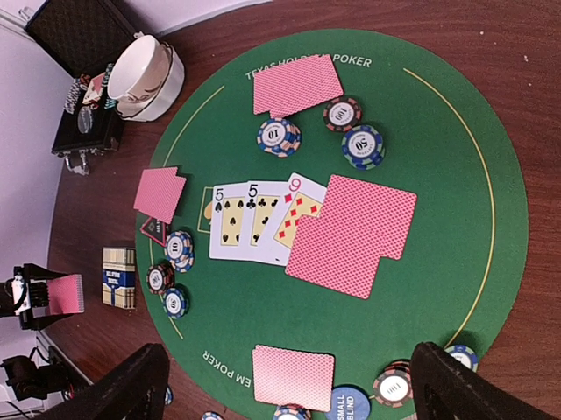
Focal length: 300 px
Question: Can you tell if the point at (365, 340) is more than 10 centimeters away from the camera?
Answer: Yes.

Question: How far from the camera would you say the point at (280, 351) is?
Answer: 28.6 centimeters.

Question: Camera distance of the point at (387, 146)?
Answer: 27.7 centimeters.

Question: Range to the point at (109, 150)?
Answer: 49.0 centimeters.

Question: what depth is the point at (214, 266) at
Answer: 33.9 centimeters.

Question: Quick one: depth of the point at (422, 199)?
Answer: 25.6 centimeters.

Question: Compute the norm of the vector from the point at (280, 351) to the point at (365, 340).
Answer: 8.9 centimeters.

Question: Find the real distance, not the image one, between the point at (387, 146) and the point at (109, 150).
Answer: 48.6 centimeters.

